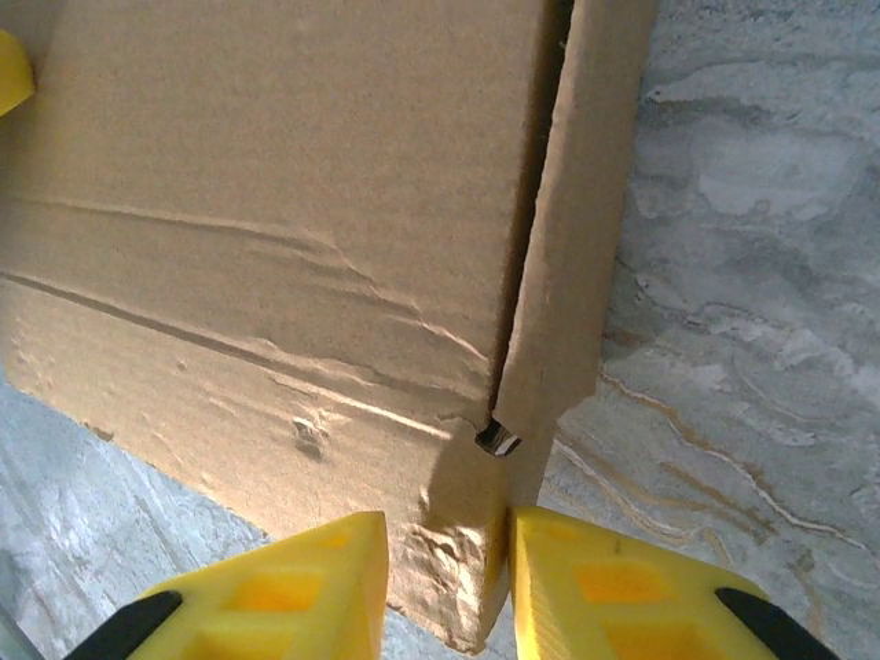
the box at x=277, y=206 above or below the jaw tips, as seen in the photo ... above
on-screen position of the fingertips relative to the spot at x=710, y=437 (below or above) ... below
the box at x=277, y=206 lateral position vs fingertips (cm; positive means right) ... -3
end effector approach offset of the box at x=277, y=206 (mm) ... 35
